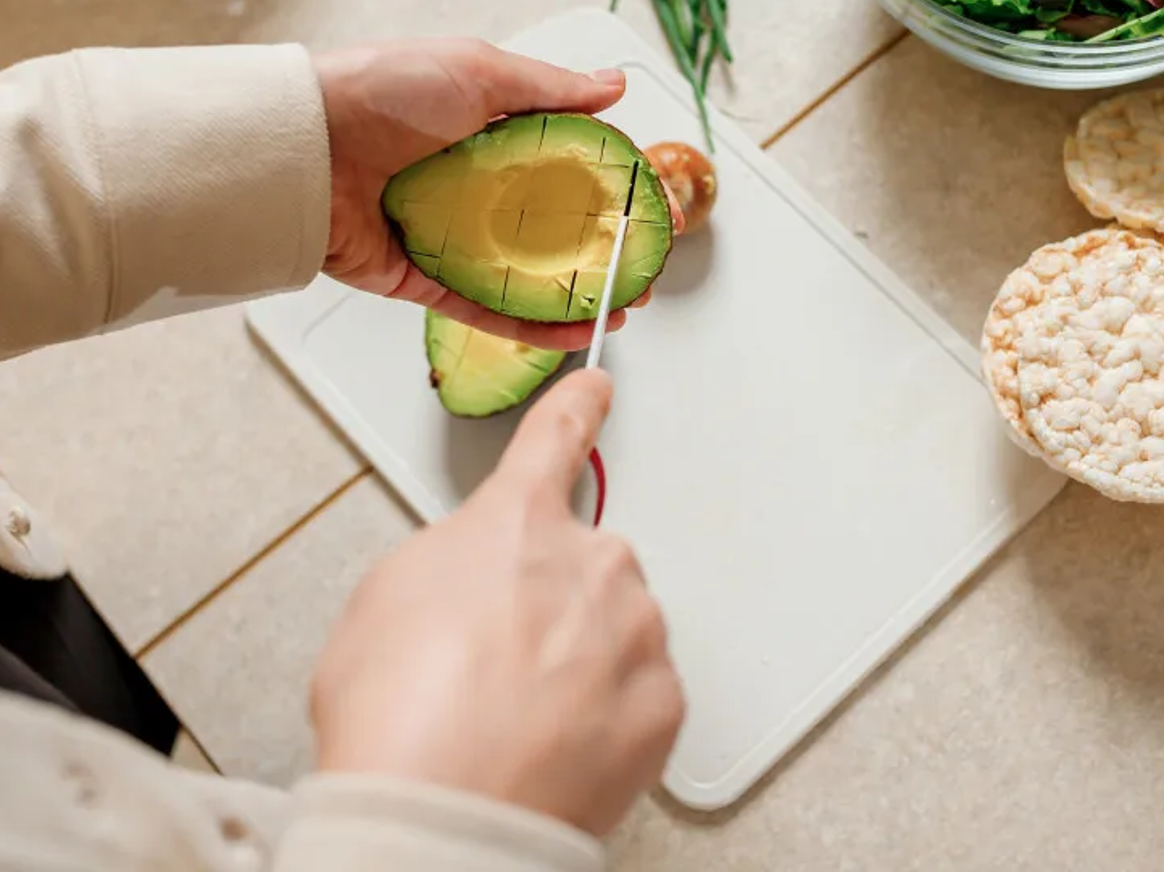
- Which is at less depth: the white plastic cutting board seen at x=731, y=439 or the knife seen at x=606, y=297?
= knife
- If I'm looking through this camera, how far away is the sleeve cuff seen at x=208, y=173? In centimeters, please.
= 56.1
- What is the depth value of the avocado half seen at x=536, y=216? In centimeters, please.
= 62.4
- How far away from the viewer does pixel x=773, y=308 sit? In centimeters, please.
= 72.3
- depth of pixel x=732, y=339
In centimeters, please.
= 72.0
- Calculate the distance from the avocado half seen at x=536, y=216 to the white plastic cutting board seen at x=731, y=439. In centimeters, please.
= 14.1
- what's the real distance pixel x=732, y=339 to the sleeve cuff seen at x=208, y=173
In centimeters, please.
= 24.4
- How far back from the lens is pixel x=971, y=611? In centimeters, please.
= 68.7
